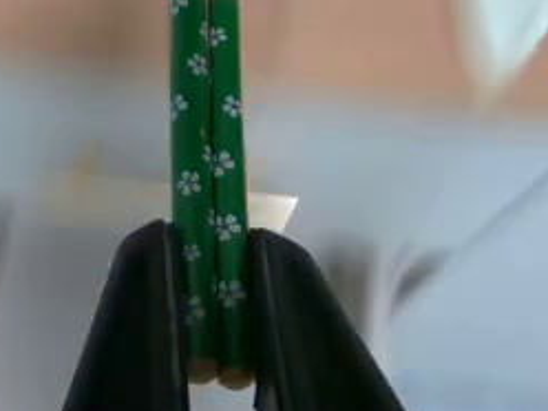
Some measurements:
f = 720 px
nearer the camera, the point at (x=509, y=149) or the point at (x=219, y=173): The point at (x=219, y=173)
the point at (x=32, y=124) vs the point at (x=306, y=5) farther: The point at (x=32, y=124)
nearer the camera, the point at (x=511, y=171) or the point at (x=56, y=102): The point at (x=56, y=102)
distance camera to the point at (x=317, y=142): 422 mm
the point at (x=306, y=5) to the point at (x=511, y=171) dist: 188 mm
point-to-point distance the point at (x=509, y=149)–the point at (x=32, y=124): 266 mm
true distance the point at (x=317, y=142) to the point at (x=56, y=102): 146 mm
